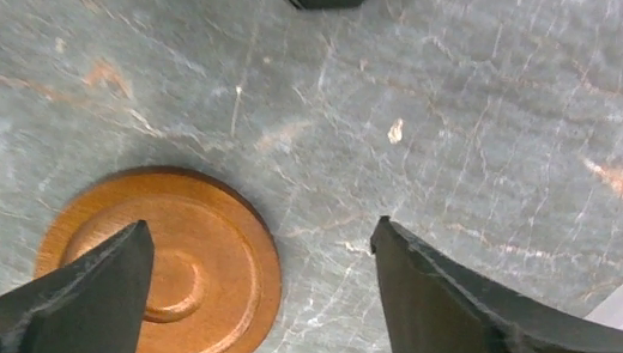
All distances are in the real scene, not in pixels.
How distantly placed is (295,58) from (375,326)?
0.14 m

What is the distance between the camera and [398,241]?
12.8 centimetres

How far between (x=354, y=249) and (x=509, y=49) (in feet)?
0.37

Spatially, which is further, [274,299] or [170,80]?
[274,299]

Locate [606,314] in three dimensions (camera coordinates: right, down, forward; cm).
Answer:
(15.3, 7.2, 28.3)

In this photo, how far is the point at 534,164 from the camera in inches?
9.74

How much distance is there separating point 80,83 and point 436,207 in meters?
0.17

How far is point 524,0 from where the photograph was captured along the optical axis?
0.22m

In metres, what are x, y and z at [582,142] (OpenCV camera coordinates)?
(0.124, -0.015, 0.247)

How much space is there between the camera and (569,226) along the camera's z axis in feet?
0.86

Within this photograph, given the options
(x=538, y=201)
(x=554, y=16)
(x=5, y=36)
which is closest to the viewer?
(x=5, y=36)

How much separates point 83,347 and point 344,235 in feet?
0.54

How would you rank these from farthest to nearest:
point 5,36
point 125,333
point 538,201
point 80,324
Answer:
point 538,201 → point 5,36 → point 125,333 → point 80,324

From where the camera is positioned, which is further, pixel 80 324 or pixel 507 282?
pixel 507 282

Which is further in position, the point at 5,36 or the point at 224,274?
the point at 224,274

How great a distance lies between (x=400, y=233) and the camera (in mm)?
130

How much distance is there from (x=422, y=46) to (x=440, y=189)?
0.217ft

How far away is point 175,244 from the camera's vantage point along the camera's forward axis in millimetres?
225

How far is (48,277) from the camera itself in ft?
0.32

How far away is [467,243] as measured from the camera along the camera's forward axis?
25.6 centimetres

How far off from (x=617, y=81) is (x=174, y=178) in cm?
19.9

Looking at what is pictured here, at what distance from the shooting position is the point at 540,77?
0.23 meters

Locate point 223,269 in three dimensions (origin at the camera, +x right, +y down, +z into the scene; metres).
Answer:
(-0.040, 0.042, 0.231)
